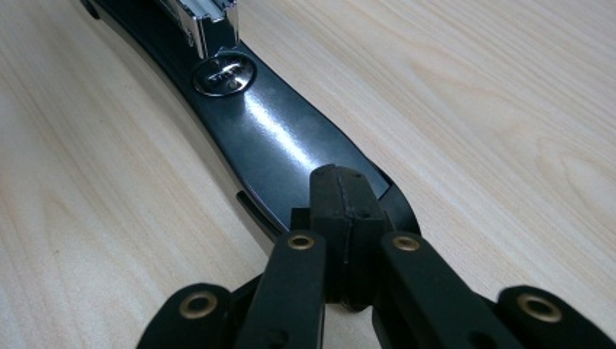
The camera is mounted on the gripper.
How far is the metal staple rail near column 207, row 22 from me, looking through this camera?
From the viewpoint of this photo, the metal staple rail near column 207, row 22 is 11.6cm away.
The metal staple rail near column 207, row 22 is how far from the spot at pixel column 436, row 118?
The direct distance between the spot at pixel column 436, row 118 and the metal staple rail near column 207, row 22 works out to 11.5cm.
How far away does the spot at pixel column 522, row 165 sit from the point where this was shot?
Seen from the camera, the spot at pixel column 522, row 165 lies at a depth of 15.2cm.
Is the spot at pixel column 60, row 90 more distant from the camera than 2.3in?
Yes.
